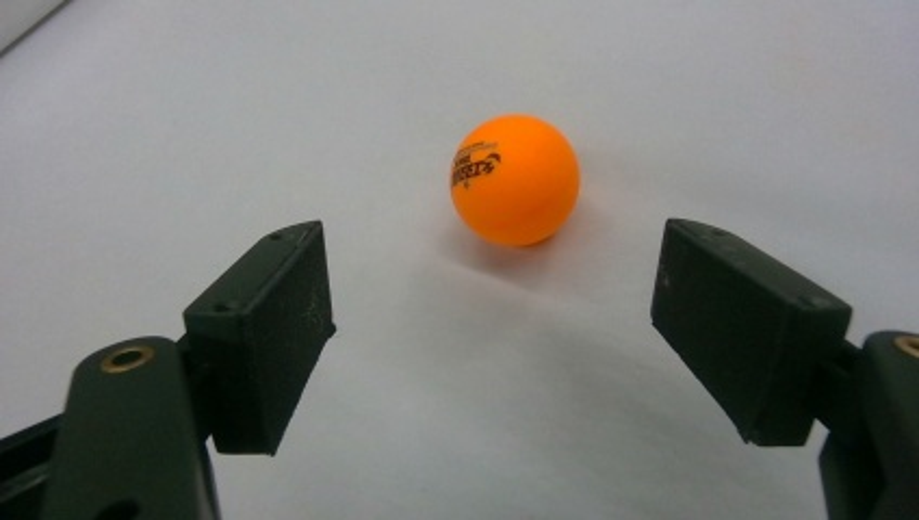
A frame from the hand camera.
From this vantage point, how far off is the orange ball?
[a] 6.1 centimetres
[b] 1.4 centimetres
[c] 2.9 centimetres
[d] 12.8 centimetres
[d] 12.8 centimetres

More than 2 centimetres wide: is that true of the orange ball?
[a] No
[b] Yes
[b] Yes

